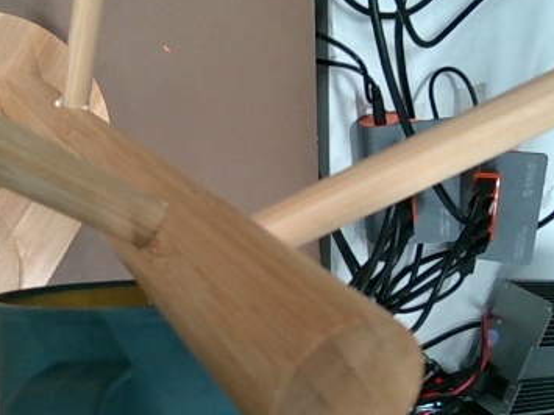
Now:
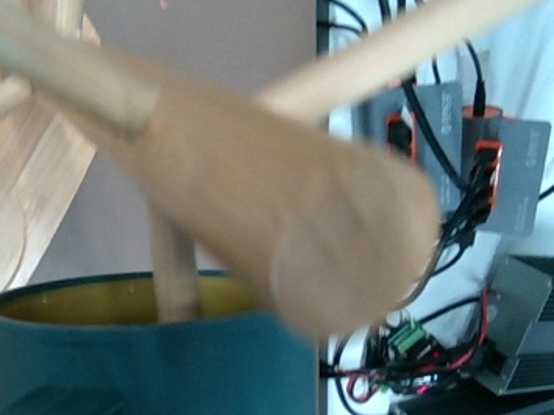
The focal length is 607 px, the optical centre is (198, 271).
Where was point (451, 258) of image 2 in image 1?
[452, 284]
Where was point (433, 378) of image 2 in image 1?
[435, 404]
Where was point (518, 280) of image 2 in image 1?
[519, 305]
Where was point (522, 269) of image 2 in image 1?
[522, 294]
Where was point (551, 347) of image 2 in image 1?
[553, 371]
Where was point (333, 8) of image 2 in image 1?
[332, 47]
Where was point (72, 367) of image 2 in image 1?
moved
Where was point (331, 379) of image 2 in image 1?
hidden
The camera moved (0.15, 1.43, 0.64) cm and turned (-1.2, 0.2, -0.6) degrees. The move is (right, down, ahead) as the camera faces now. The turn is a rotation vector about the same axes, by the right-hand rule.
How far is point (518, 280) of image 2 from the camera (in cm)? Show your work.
In image 1: (519, 305)
Lens distortion: small
Corrected for the turn = (519, 305) rotated by (1.2, -0.2, 0.6) degrees = (516, 296)
Parallax in y = 296 - 280 = 16 px
Pixels from centre = 296 - 271 = 25 px
Depth = (focal length · move down - pixels from centre · move ahead) / parallax = (607 · 1.43 - 25 · 0.64) / 16 = (868.01 - 16) / 16 = 852.01 / 16 = 53.3 cm
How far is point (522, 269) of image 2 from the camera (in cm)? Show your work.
In image 1: (522, 294)
Lens distortion: small
Corrected for the turn = (522, 294) rotated by (1.2, -0.2, 0.6) degrees = (519, 285)
Parallax in y = 285 - 269 = 16 px
Pixels from centre = 285 - 271 = 14 px
Depth = (focal length · move down - pixels from centre · move ahead) / parallax = (607 · 1.43 - 14 · 0.64) / 16 = (868.01 - 8.96) / 16 = 859.05 / 16 = 53.7 cm
